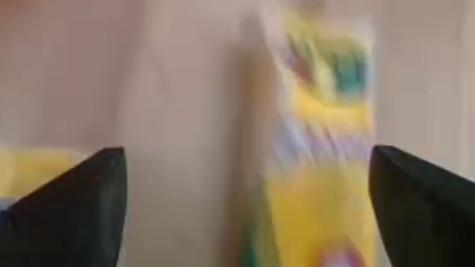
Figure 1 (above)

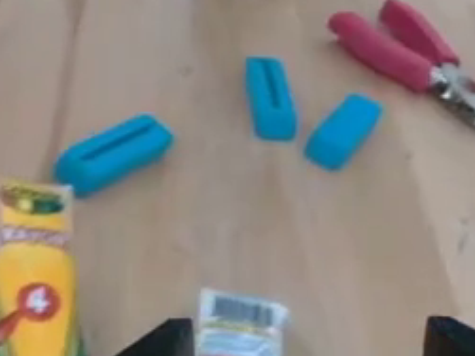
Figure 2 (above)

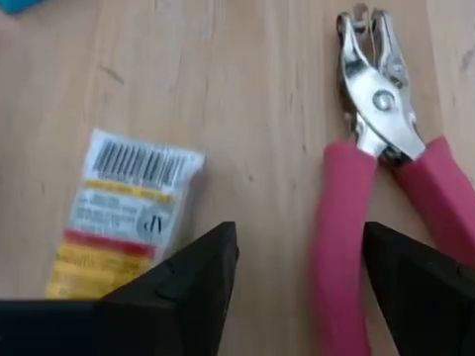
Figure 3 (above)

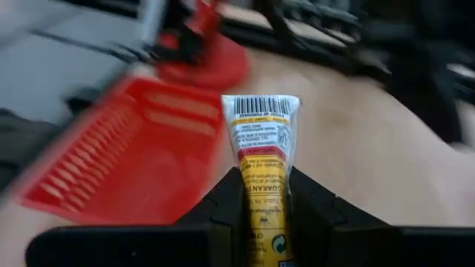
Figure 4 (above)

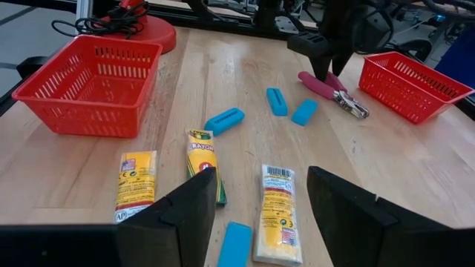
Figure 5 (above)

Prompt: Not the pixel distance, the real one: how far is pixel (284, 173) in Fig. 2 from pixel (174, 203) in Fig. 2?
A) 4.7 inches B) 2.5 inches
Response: B) 2.5 inches

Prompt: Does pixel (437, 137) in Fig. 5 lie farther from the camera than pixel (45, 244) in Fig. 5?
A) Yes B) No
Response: A) Yes

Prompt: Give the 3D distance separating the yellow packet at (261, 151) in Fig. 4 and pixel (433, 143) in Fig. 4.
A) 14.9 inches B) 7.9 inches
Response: A) 14.9 inches

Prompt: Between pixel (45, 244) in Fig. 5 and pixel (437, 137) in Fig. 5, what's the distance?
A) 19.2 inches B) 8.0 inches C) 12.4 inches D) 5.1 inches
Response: A) 19.2 inches

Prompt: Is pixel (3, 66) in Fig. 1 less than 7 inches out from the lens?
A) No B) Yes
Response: B) Yes

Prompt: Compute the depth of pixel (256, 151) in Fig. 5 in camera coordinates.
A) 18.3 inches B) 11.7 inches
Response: B) 11.7 inches

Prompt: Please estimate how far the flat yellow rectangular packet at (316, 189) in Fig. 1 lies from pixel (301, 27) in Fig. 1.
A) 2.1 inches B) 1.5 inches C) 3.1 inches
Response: B) 1.5 inches

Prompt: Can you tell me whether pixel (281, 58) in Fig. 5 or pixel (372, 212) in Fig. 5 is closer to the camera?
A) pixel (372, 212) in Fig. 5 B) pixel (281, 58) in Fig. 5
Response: A) pixel (372, 212) in Fig. 5

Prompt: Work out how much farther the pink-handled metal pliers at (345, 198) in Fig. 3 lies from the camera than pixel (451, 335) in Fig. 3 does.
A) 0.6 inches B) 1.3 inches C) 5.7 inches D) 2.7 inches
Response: B) 1.3 inches

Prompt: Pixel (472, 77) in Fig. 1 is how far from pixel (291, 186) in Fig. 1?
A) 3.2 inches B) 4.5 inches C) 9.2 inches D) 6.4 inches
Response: A) 3.2 inches

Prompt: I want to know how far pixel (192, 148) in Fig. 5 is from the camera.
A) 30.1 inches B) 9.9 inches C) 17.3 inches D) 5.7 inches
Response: B) 9.9 inches

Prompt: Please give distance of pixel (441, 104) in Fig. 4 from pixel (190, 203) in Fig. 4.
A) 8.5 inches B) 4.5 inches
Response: A) 8.5 inches

